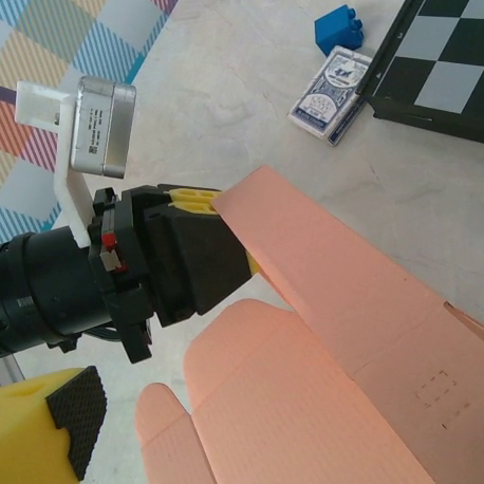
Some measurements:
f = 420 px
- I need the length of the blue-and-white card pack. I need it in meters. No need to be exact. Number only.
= 0.09
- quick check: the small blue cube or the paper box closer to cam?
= paper box
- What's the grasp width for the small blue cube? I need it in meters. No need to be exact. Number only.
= 0.05
